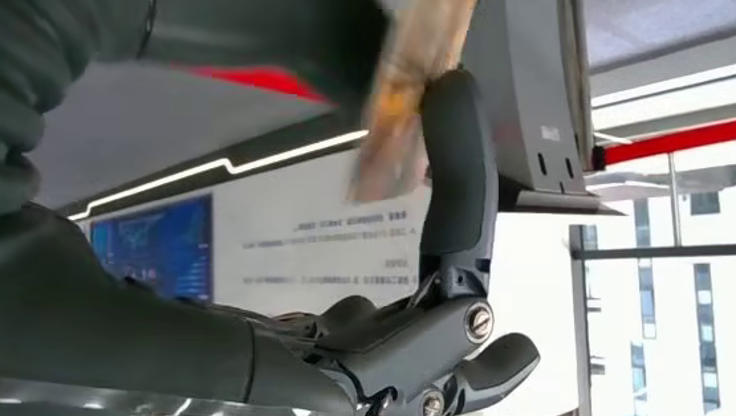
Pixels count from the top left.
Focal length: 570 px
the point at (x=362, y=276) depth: 3.86 meters.
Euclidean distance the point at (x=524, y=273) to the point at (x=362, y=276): 1.08 meters.
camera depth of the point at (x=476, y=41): 1.27 meters.
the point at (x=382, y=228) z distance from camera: 3.76 meters.
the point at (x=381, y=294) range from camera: 3.71 meters.
